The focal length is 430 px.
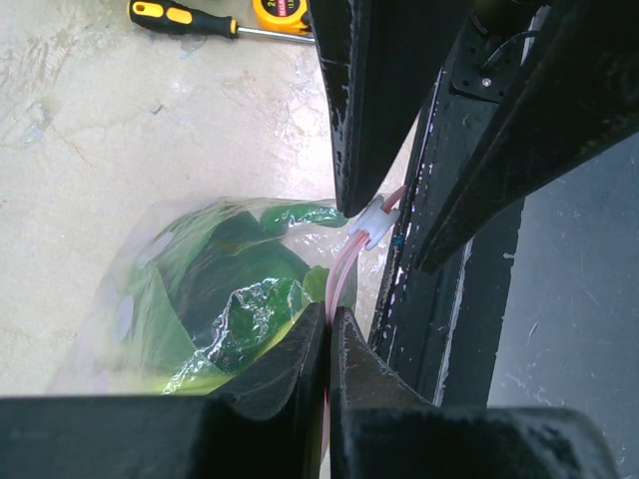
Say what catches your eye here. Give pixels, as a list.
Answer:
- pink zipper [343, 263]
- leafy green food [225, 289]
- yellow-handled screwdriver [184, 18]
- clear zip-top bag [124, 319]
- tape measure [285, 13]

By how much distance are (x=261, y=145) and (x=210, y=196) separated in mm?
71

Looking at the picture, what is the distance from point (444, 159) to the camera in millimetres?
436

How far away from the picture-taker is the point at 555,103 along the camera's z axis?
0.058 meters

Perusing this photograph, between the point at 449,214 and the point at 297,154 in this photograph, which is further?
the point at 297,154

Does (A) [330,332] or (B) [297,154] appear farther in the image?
(B) [297,154]

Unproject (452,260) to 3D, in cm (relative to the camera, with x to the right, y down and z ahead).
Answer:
(13.1, 2.1, 41.5)

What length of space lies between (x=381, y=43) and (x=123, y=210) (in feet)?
1.285

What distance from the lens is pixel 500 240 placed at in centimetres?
41.8

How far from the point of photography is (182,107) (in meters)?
0.437

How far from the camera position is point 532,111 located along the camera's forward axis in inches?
2.38

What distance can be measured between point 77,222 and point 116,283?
70 mm

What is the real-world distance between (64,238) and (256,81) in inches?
9.25

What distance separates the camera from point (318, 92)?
1.462 feet

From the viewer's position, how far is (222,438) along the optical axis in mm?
36

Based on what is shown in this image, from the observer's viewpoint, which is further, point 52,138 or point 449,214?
point 52,138

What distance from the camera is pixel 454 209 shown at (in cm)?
9.1

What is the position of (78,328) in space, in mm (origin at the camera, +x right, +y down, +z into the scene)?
(-213, 79, 397)
